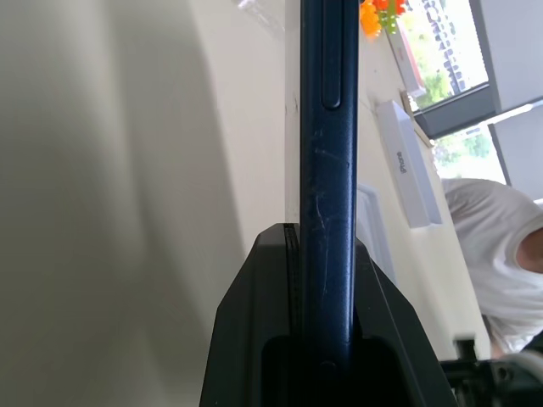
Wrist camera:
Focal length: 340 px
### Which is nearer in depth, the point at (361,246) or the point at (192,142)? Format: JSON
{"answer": "point at (361,246)"}

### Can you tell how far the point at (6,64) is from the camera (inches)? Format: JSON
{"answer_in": 3.6}

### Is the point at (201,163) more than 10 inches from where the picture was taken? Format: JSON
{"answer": false}

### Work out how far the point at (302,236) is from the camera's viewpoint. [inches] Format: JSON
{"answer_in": 2.4}

